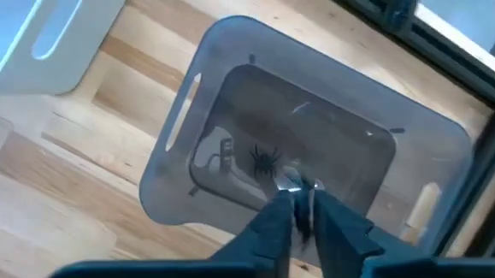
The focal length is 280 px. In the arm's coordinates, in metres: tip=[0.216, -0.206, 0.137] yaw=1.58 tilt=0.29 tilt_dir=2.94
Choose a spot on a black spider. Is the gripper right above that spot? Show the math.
Black spider: pixel (266, 158)
Where the gripper would land: (280, 161)
Gap right in the image: about -0.012 m
Gap up in the image: about 0.003 m
Image right, in the arm's axes = (cos(yaw), sin(yaw)) = (cos(1.58), sin(1.58)) = (-0.009, 1.000)
Image up, in the arm's axes = (-sin(yaw), cos(yaw)) = (-1.000, -0.009)
Move = gap right * image right + gap up * image up = -0.012 * (-0.009, 1.000) + 0.003 * (-1.000, -0.009) = (-0.003, -0.012) m
Target = tip + move = (0.216, -0.206) + (-0.003, -0.012) = (0.213, -0.218) m
Length of the move = sqrt((-0.003)^2 + (-0.012)^2) = 0.012 m
Lined up (within 0.02 m)? 0.012 < 0.02, so yes
